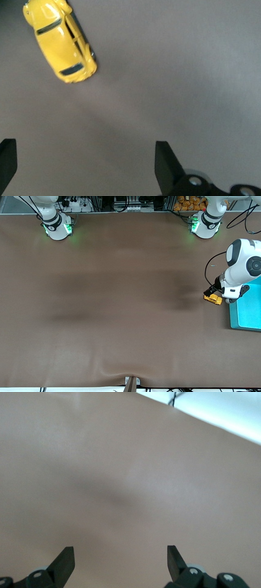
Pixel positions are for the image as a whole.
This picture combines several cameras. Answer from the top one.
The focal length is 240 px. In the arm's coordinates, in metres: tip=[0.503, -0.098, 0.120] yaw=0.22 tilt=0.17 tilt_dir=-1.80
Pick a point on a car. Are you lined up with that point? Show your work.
Car: pixel (61, 36)
Spot straight below the gripper: (100, 90)
Error right in the picture ≈ -0.036 m
Error up in the picture ≈ 0.071 m
Picture right, in the arm's axes = (cos(yaw), sin(yaw)) = (cos(0.22), sin(0.22)) = (0.976, 0.218)
Picture up, in the arm's axes = (-sin(yaw), cos(yaw)) = (-0.218, 0.976)
Move = error right * picture right + error up * picture up = -0.036 * (0.976, 0.218) + 0.071 * (-0.218, 0.976) = (-0.051, 0.061) m
New position = tip + move = (0.503, -0.098) + (-0.051, 0.061) = (0.452, -0.037) m
Length of the move = sqrt((-0.051)^2 + 0.061^2) = 0.080 m
Lined up (within 0.02 m)? 0.080 >= 0.02, so no
